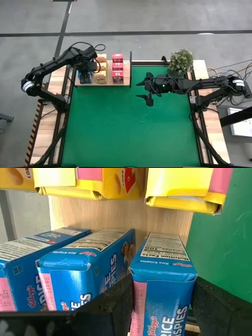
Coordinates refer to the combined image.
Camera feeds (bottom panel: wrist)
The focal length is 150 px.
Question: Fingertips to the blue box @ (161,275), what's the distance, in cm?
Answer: 2.3

